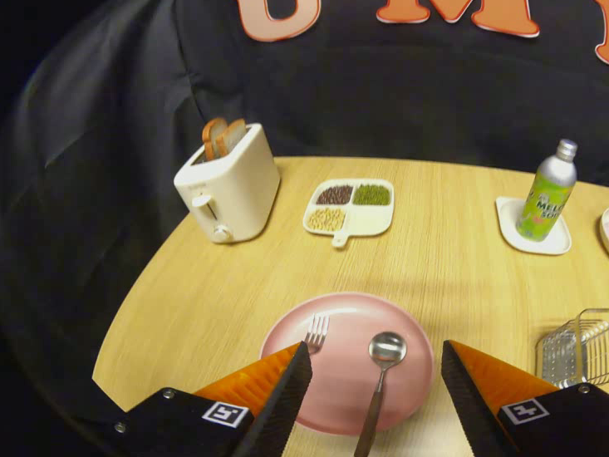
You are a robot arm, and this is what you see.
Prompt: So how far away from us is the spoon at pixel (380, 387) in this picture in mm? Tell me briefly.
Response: 248 mm or so.

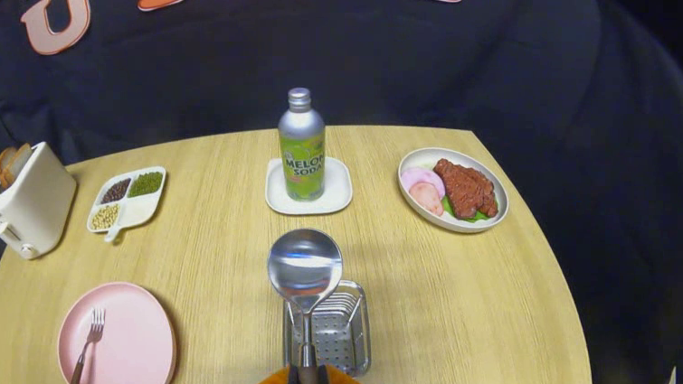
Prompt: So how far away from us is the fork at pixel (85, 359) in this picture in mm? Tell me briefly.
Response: 219 mm or so.

